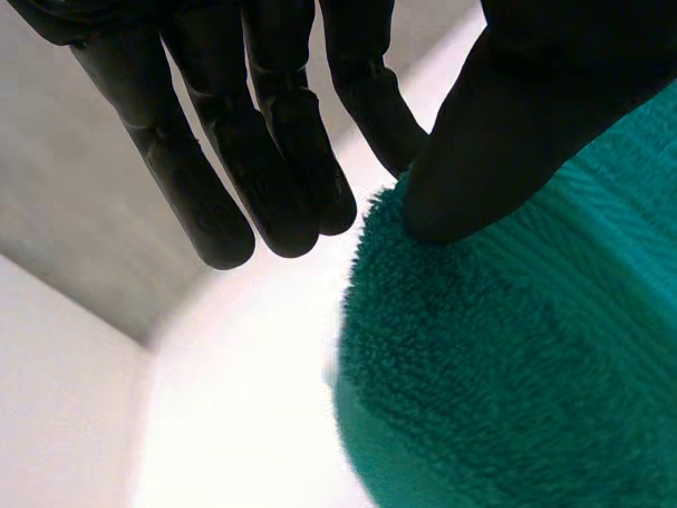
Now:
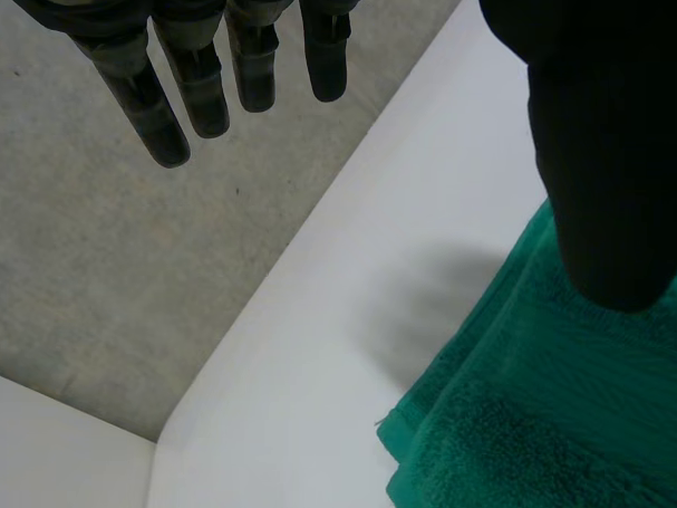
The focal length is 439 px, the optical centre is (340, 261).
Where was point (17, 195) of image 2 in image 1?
[82, 159]
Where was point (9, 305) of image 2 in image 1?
[57, 259]
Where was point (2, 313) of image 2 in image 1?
[50, 266]
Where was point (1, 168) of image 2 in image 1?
[73, 132]
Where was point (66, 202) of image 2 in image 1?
[124, 172]
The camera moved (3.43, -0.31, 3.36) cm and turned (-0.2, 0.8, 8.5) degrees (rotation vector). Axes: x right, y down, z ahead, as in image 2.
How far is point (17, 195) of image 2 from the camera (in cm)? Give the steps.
Match in image 1: (82, 159)
Lens distortion: small
Corrected for the turn = (82, 159) rotated by (0.2, -0.8, -8.5) degrees = (61, 197)
Parallax in x = 61 - 17 = 44 px
Pixels from centre = 61 - 340 = -279 px
Depth = (focal length * move right - pixels from centre * move ahead) / parallax = (439 * 3.43 - (-279) * 3.36) / 44 = (1505.77 - (-937.44)) / 44 = 2443.21 / 44 = 55.5 cm
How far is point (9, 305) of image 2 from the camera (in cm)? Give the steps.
Match in image 1: (57, 259)
Lens distortion: small
Corrected for the turn = (57, 259) rotated by (0.2, -0.8, -8.5) degrees = (51, 300)
Parallax in x = 51 - 9 = 42 px
Pixels from centre = 51 - 340 = -289 px
Depth = (focal length * move right - pixels from centre * move ahead) / parallax = (439 * 3.43 - (-289) * 3.36) / 42 = (1505.77 - (-971.04)) / 42 = 2476.81 / 42 = 59.0 cm
